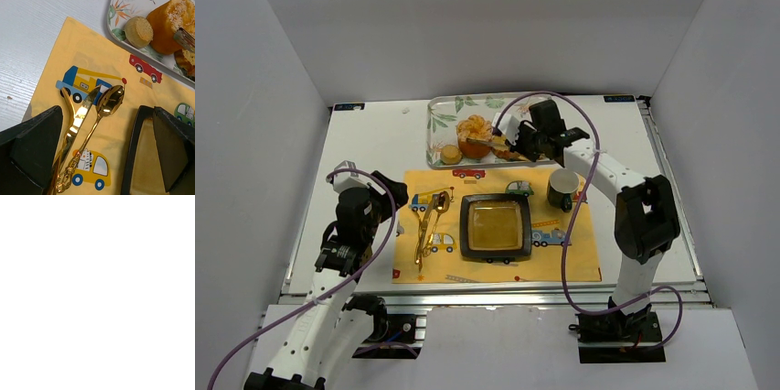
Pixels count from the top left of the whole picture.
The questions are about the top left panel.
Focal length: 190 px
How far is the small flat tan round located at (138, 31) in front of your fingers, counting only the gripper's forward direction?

about 0.260 metres

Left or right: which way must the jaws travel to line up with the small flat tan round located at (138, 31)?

right

